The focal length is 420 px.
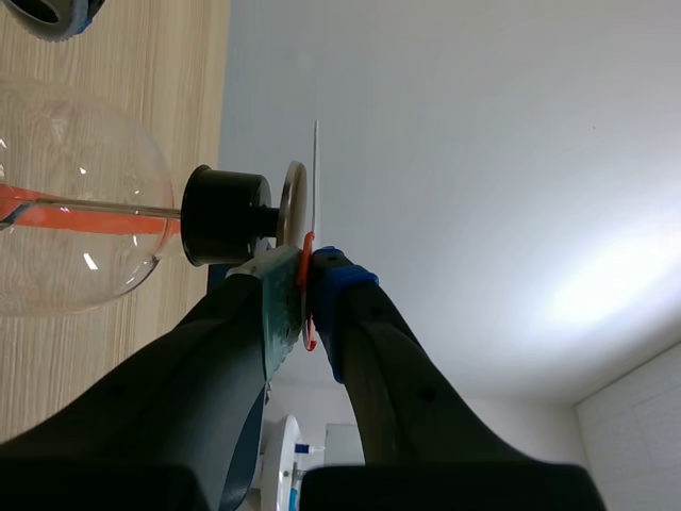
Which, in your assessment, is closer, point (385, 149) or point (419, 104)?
point (419, 104)

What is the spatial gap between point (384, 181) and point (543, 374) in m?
1.77

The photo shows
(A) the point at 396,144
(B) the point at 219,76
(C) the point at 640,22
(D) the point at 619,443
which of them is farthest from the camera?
(D) the point at 619,443

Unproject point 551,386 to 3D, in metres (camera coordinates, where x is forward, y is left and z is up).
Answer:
(2.571, -1.277, -0.835)

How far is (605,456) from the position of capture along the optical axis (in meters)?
2.44

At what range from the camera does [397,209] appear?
4.785 ft

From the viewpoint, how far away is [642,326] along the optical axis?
76.77 inches

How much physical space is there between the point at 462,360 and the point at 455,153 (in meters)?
1.48

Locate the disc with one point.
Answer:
[316,176]

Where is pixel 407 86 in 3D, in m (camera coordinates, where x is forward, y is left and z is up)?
(1.096, -0.159, 0.439)

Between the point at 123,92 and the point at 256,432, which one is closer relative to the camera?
the point at 123,92

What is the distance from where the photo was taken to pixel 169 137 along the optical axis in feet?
1.31

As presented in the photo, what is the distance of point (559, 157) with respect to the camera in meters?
1.25

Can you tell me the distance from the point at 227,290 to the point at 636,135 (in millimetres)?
1421

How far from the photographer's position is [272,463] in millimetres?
2255

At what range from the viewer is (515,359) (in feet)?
7.58

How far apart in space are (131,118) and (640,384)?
274.0 cm

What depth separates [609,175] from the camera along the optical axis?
1.29 meters
